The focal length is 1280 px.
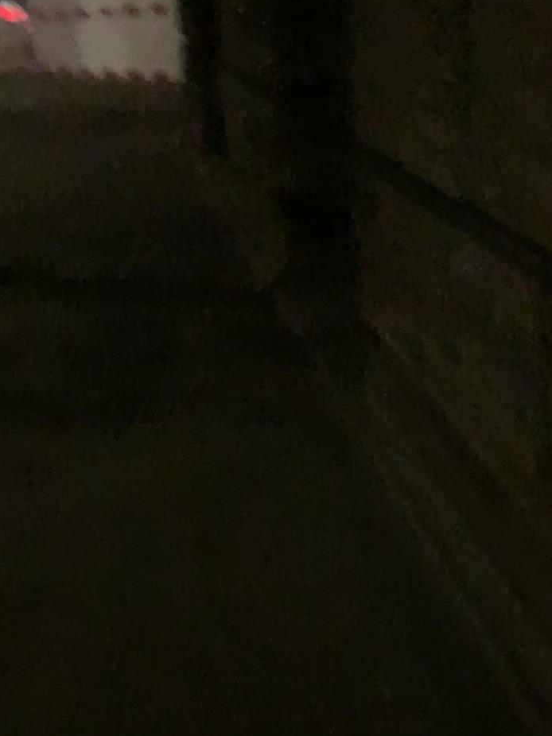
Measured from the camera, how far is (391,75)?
3.02 metres

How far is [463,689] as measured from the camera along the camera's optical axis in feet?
7.89

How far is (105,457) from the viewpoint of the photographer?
146 inches

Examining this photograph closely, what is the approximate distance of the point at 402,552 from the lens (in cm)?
297

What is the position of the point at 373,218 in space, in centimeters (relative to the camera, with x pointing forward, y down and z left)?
(339, -40, -26)

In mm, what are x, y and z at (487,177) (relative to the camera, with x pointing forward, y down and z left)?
(2359, -354, -391)

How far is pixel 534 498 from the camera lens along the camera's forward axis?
90.0 inches

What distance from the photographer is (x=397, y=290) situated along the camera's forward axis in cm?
317

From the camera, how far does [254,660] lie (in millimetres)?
2553

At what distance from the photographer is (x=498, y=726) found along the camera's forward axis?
7.53 ft

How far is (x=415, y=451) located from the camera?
3.17m
